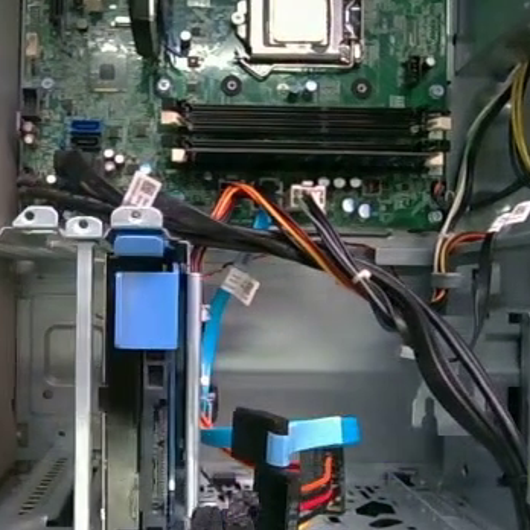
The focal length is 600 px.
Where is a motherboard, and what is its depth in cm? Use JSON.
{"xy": [201, 57], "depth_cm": 34.4}
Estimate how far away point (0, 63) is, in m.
0.304
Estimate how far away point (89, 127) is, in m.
0.336
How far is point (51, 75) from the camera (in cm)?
34.3
